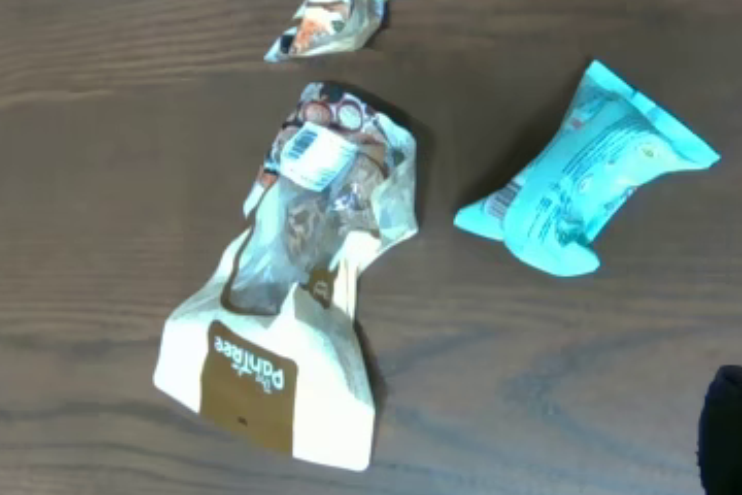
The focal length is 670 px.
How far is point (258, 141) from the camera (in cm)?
47.1
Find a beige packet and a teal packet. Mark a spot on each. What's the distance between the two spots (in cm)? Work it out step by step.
Beige packet: at (262, 361), depth ≈ 37.7 cm
Teal packet: at (623, 143), depth ≈ 34.9 cm
Gap in the image plane ≈ 22.6 cm
Depth gap = 37.7 - 34.9 = 2.8 cm
Distance = √(gap in the image plane² + depth gap²) = √(22.6² + 2.8²) = 22.8 cm
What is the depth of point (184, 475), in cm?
41.7
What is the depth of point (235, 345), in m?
0.39
